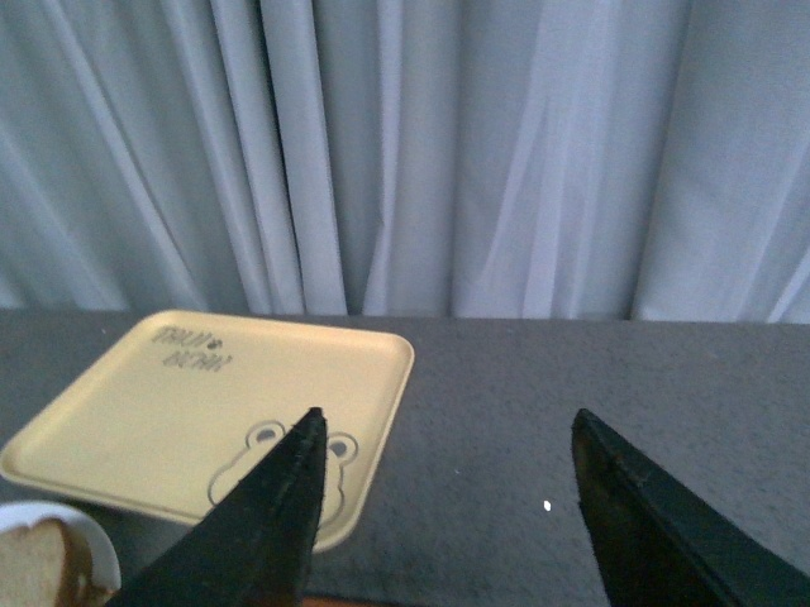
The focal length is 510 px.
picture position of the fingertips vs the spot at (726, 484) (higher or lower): higher
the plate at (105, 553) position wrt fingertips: 206 mm left, 234 mm down and 127 mm forward
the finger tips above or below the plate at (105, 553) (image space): above
